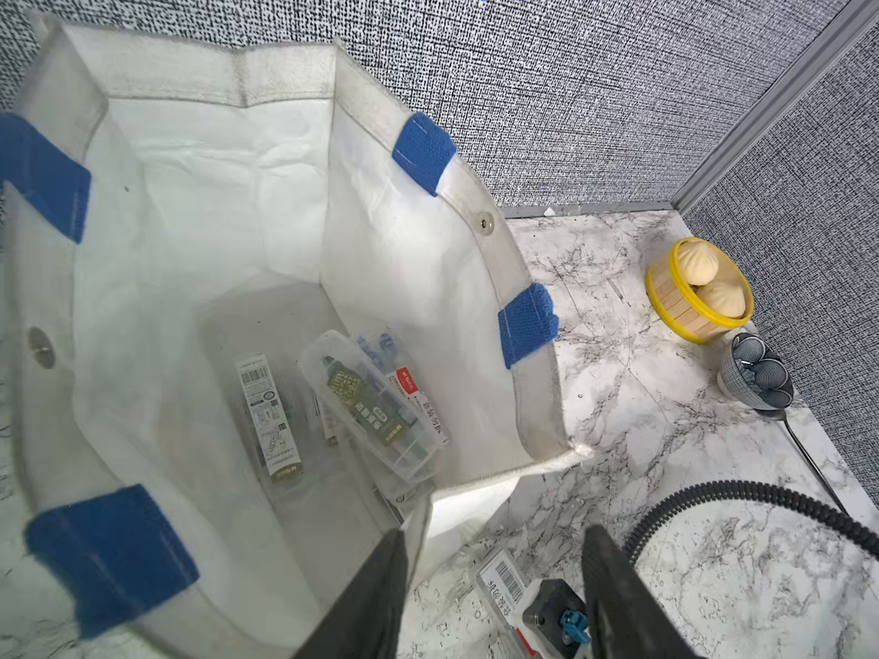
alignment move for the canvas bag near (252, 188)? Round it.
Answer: Left by 17 centimeters and up by 6 centimeters.
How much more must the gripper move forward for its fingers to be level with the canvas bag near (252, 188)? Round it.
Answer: 22 centimeters.
